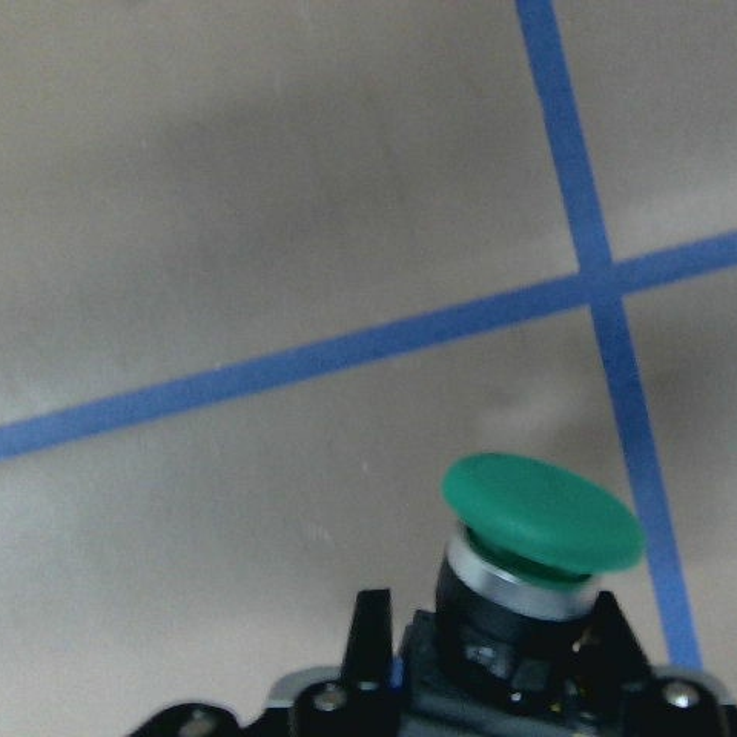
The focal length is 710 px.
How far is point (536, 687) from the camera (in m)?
0.131
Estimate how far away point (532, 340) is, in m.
0.213
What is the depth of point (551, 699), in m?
0.133
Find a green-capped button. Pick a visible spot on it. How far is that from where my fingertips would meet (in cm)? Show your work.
Where the fingertips would meet: pixel (492, 626), depth ≈ 16.0 cm
Green-capped button: pixel (530, 510), depth ≈ 13.9 cm
Ahead = object depth - fingertip depth = 13.9 - 16.0 = -2.1 cm
Right of the fingertips ≈ 0.6 cm
Down from the fingertips ≈ -3.1 cm
Total distance = √(ahead² + right² + down²) = √((-2.1)² + 0.6² + (-3.1)²) = 3.8 cm
